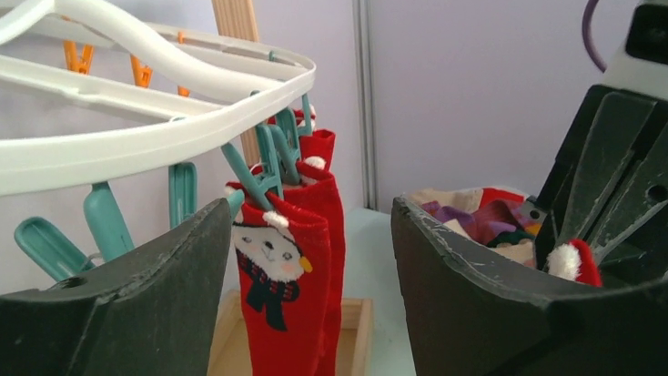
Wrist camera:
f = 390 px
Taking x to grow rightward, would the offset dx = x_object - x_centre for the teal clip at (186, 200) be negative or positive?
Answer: negative
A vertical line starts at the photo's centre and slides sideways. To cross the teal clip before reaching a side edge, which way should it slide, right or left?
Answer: left
